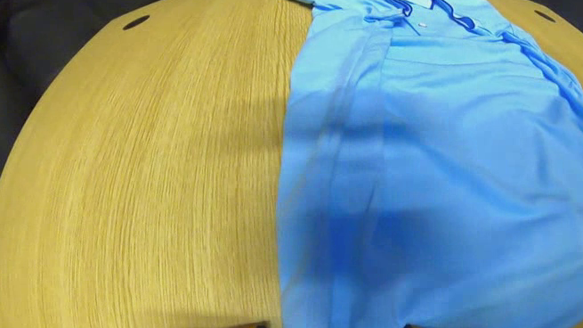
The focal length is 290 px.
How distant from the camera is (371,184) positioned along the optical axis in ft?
0.557

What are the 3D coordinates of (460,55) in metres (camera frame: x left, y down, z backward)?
(-0.163, -0.136, -0.236)

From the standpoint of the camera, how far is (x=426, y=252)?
140mm

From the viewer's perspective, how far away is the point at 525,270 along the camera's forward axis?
12.0 centimetres

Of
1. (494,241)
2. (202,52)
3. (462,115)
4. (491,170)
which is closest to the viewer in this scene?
(494,241)

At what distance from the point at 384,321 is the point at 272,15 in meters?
0.376

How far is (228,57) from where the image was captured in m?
0.275

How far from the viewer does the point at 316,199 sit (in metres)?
0.169

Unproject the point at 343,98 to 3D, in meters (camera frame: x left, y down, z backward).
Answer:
(-0.037, -0.058, -0.211)

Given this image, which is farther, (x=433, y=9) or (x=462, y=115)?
(x=433, y=9)

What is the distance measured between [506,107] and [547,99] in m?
0.074

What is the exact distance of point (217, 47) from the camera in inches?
11.44

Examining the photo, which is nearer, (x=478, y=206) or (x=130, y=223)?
(x=478, y=206)

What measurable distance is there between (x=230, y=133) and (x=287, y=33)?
0.524ft

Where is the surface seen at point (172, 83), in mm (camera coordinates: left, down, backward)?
(124, -98, -267)

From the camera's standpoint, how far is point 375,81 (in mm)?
220

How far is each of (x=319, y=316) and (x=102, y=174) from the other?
224mm

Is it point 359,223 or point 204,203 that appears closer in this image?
point 359,223

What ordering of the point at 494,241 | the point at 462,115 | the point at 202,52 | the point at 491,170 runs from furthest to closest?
the point at 202,52 > the point at 462,115 > the point at 491,170 > the point at 494,241

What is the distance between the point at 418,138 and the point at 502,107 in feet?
0.327

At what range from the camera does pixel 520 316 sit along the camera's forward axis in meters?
0.105

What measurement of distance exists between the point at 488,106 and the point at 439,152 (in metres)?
0.083

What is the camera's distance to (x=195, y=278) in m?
0.161
